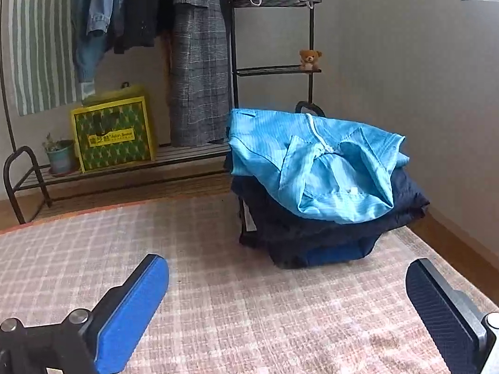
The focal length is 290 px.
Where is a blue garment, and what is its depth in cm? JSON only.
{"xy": [330, 169], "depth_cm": 44.6}
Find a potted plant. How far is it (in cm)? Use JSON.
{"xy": [60, 153], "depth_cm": 95.3}
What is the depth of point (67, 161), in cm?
98.8
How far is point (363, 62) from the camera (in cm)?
146.7
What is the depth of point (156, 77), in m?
1.212
